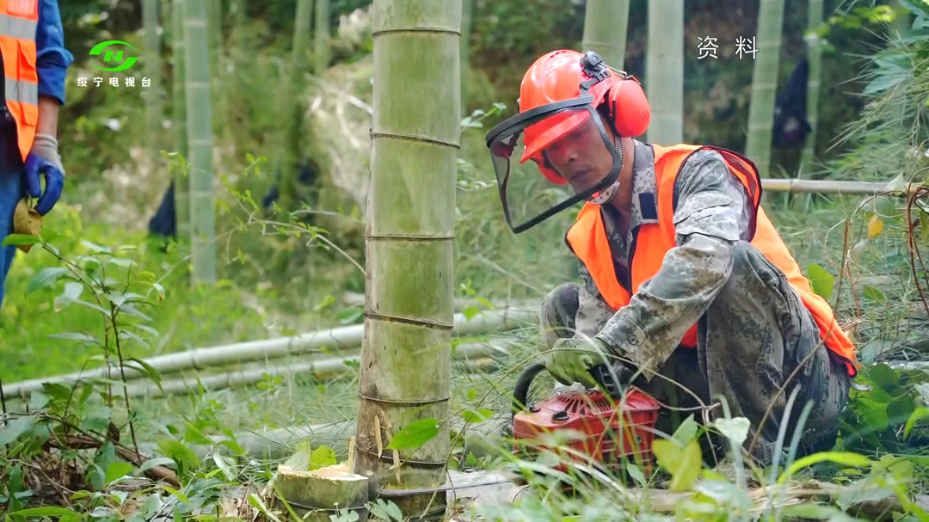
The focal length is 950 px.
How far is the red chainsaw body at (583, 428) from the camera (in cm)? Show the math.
Endpoints: (511, 426), (657, 419)
Physical size ≈ 35.5 cm
Apparent size = √((657 − 511)² + (426 − 419)²) = 146 px
Depth = focal length × physical size ÷ apparent size = 950 × 35.5 ÷ 146 = 231.0 cm
